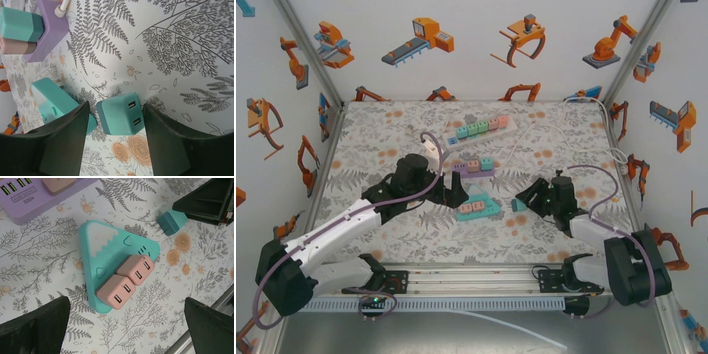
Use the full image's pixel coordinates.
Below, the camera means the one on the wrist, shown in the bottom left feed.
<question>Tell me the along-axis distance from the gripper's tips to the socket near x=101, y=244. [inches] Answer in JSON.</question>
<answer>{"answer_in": 4.9}</answer>
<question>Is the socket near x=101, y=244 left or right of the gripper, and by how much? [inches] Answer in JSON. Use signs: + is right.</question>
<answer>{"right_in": -1.4}</answer>
